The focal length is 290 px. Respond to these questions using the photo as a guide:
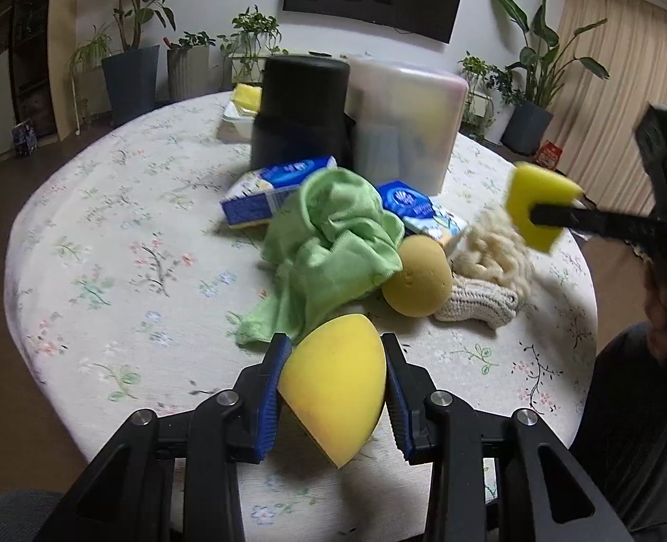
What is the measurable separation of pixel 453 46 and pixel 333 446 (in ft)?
8.89

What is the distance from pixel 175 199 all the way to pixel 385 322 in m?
0.19

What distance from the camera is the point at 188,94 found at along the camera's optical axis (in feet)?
4.64

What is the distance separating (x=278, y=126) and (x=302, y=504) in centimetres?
22.8

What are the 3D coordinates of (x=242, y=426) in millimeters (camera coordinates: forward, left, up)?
(66, 24, -40)

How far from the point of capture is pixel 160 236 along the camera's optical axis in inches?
7.12

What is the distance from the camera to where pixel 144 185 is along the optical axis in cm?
22.1

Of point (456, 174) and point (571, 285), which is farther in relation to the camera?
point (456, 174)

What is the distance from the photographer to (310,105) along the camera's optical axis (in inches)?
7.35

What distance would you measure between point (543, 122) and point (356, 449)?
9.939 feet

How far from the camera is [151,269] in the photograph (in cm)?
16.1

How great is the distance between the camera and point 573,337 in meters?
0.17

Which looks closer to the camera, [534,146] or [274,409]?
[274,409]

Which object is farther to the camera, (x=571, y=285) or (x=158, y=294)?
(x=571, y=285)

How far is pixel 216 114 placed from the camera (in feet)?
1.21

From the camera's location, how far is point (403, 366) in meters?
0.09

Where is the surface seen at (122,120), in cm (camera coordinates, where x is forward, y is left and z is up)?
(136.8, 138.5, 98.4)

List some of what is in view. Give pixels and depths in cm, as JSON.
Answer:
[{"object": "black cylinder", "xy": [304, 107], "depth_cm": 18.6}, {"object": "rounded yellow sponge", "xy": [335, 383], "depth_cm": 7.5}, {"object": "translucent plastic box", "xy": [411, 121], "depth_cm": 21.6}, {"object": "green cloth", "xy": [330, 245], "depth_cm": 13.7}, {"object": "floral table", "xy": [121, 259], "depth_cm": 16.0}, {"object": "tan round sponge", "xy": [418, 280], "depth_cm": 14.0}]
